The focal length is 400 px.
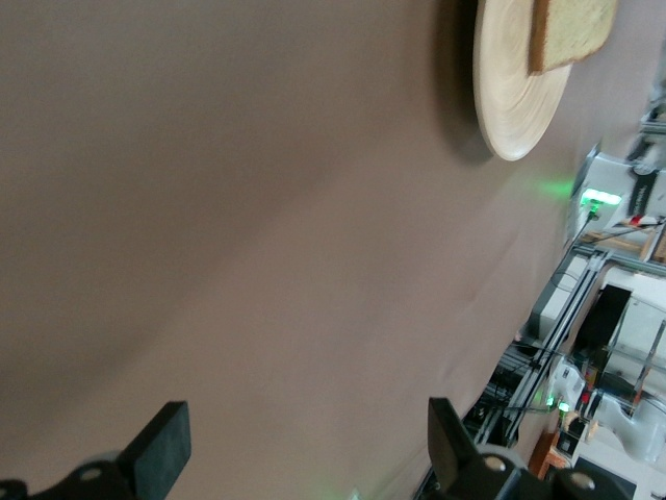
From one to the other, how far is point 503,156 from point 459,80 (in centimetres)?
10.4

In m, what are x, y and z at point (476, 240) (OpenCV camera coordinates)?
(0.214, -0.022, 0.617)

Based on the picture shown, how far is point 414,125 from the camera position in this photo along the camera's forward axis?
0.41m

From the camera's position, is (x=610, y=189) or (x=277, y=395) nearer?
(x=277, y=395)

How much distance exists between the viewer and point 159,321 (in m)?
0.26

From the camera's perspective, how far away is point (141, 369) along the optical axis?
0.26 m

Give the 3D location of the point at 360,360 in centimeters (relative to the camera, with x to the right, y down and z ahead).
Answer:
(2.8, 12.2, 46.2)

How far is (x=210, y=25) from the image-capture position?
0.23 meters

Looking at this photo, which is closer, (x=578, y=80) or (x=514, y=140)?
(x=514, y=140)

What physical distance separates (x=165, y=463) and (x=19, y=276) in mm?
131

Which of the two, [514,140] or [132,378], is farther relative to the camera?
[514,140]

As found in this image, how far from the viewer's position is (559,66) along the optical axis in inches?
20.52

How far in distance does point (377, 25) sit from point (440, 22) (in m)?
0.10

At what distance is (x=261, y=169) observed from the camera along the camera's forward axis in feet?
0.93

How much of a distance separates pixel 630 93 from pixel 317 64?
1.33 m

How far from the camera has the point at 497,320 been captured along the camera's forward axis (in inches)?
32.99

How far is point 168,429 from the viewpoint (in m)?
0.13

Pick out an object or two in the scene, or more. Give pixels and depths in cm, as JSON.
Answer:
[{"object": "plate", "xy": [516, 90], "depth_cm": 51.1}]
